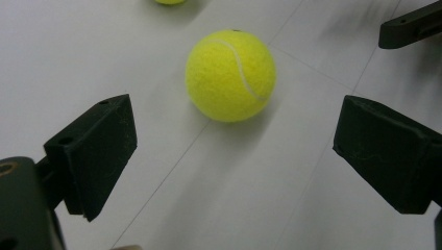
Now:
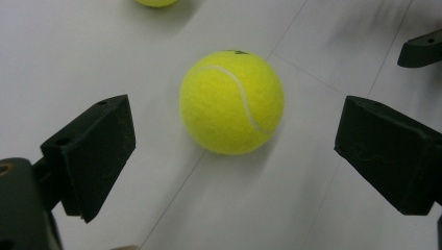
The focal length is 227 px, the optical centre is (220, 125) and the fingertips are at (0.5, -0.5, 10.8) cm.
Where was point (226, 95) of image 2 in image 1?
[224, 61]
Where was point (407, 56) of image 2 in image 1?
[385, 38]
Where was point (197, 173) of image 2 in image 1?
[197, 146]
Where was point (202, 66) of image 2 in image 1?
[205, 40]
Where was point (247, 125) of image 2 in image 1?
[242, 87]
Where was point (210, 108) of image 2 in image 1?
[210, 72]
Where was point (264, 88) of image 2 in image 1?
[256, 56]
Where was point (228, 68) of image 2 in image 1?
[226, 40]
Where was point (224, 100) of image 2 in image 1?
[222, 65]
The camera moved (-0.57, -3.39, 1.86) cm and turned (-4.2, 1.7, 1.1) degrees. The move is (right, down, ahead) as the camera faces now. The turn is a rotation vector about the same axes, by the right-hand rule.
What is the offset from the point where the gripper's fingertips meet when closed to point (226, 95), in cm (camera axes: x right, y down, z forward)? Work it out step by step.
Same point in image 1: (224, 61)
Lens distortion: small
Corrected for the turn = (224, 61) rotated by (4.2, -1.7, -1.1) degrees = (216, 43)
Parallax in y = 43 − 95 = -52 px
Pixels from centre = 43 − 125 = -82 px
Depth = (focal length × move down − pixels from centre × move ahead) / parallax = (227 × (-3.39) − (-82) × 1.86) / (-52) = (-769.53 − (-152.52)) / (-52) = -617.01 / (-52) = 11.9 cm
Right of the camera = (x − centre x) × depth / focal length = (226 − 220) × 11.9 / 227 = 0.3 cm
Down from the camera = (y − centre y) × depth / focal length = (95 − 125) × 11.9 / 227 = -1.6 cm
Offset = (right, down, depth) − fingertips = (0.3, -1.6, 11.9) − (0.5, -0.5, 10.8) = (-0.2, -1.1, 1.1) cm
Would closing now pinch that exact spot? maybe
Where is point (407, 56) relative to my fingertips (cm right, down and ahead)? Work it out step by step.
Same point in image 1: (385, 38)
Lens distortion: small
Corrected for the turn = (385, 38) rotated by (4.2, -1.7, -1.1) degrees = (378, 17)
Parallax in y = 17 − 56 = -39 px
Pixels from centre = 17 − 125 = -108 px
Depth = (focal length × move down − pixels from centre × move ahead) / parallax = (227 × (-3.39) − (-108) × 1.86) / (-39) = (-769.53 − (-200.88)) / (-39) = -568.65 / (-39) = 14.6 cm
Right of the camera = (x − centre x) × depth / focal length = (407 − 220) × 14.6 / 227 = 12.0 cm
Down from the camera = (y − centre y) × depth / focal length = (56 − 125) × 14.6 / 227 = -4.4 cm
Offset = (right, down, depth) − fingertips = (12.0, -4.4, 14.6) − (0.5, -0.5, 10.8) = (11.5, -3.9, 3.8) cm
Would closing now pinch that exact spot? no
